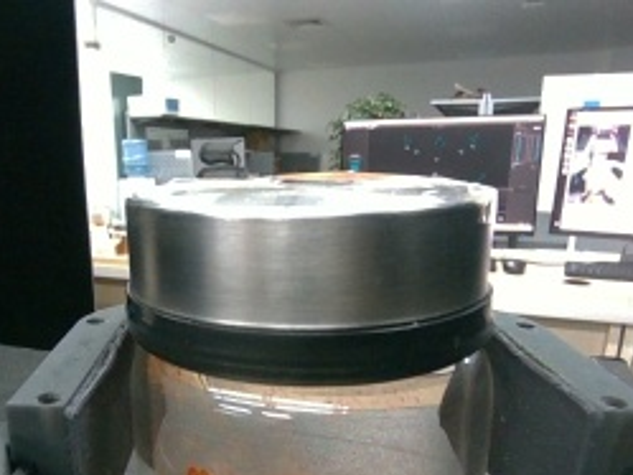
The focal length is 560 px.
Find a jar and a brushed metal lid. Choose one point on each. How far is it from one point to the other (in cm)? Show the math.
Jar: at (308, 295), depth ≈ 6.7 cm
Brushed metal lid: at (339, 257), depth ≈ 6.6 cm
Offset in the image plane ≈ 0.6 cm
Depth offset = 6.7 - 6.6 = 0.1 cm
Distance = sqrt(offset in the image plane^2 + depth offset^2) = sqrt(0.6^2 + 0.1^2) = 0.6 cm
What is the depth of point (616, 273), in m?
1.364
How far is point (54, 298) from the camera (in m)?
1.409
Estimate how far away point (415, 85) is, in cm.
543.0
